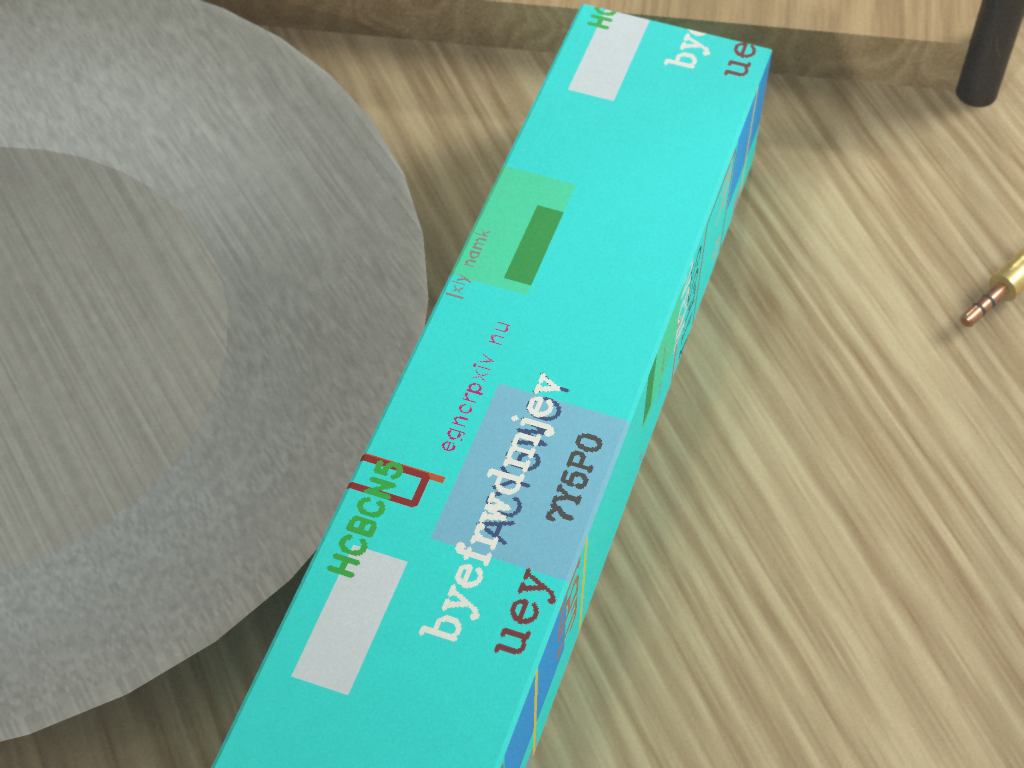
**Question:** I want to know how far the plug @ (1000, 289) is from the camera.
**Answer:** 377 mm

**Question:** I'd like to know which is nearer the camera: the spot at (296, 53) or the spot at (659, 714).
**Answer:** the spot at (659, 714)

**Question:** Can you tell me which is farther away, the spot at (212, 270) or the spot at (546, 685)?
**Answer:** the spot at (212, 270)

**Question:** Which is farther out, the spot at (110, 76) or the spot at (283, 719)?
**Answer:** the spot at (110, 76)

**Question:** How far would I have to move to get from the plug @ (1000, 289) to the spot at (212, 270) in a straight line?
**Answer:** 178 mm

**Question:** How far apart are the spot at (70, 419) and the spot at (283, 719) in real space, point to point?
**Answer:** 106 mm

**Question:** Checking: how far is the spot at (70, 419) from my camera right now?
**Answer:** 358 mm

